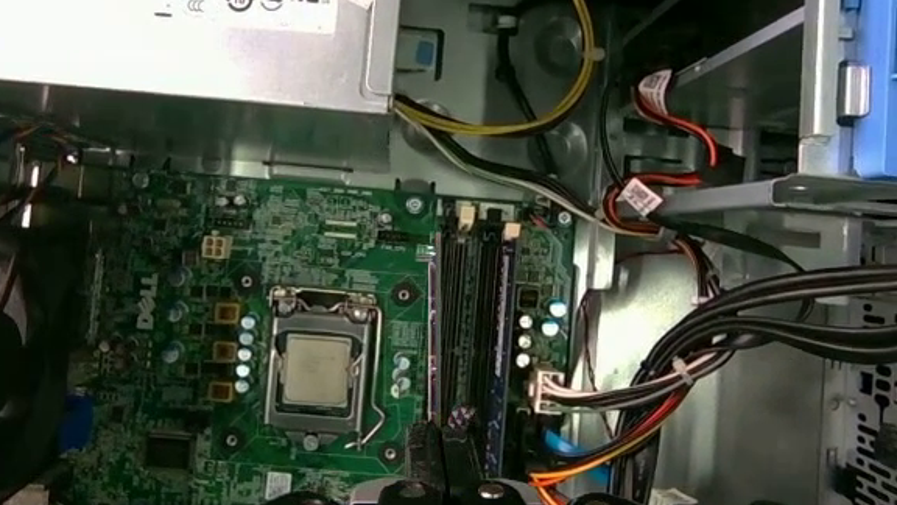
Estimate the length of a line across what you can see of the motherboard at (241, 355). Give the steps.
True span ≈ 20.8 cm
Endpoints: (85, 345), (525, 375)
Span in the image = √((525 − 85)² + (375 − 345)²) = 441 px
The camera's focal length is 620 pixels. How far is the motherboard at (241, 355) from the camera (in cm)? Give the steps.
Distance from the camera = focal length × true span ÷ span in the image = 620 × 20.8 ÷ 441 = 29.2 cm
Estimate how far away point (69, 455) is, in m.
0.287
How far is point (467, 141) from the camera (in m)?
0.304
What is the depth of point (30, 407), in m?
0.223
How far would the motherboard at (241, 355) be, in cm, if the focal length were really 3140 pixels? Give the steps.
Distance from the camera = focal length × true span ÷ span in the image = 3140 × 20.8 ÷ 441 = 148.1 cm
